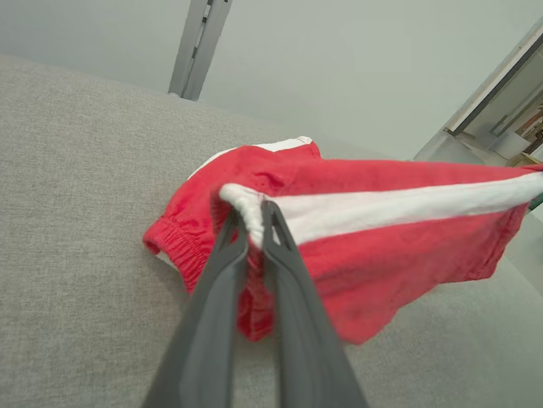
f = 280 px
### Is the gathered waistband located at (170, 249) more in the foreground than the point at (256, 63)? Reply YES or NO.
YES

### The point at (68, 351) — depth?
12.5 centimeters

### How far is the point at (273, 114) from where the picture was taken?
78.3 centimeters

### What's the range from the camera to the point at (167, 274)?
17.5 centimeters

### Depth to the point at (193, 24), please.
55.0 centimeters

